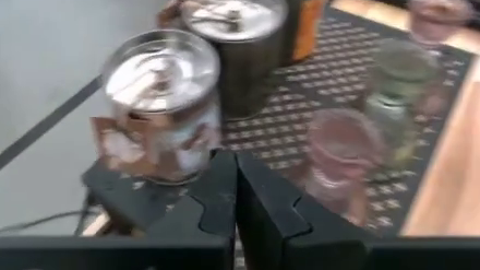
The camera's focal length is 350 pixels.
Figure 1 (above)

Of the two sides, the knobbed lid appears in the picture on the left.
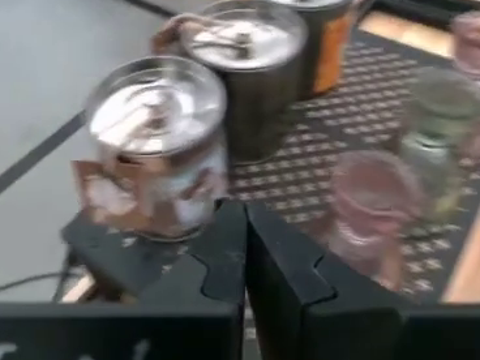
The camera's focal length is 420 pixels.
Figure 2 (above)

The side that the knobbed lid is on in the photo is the left.
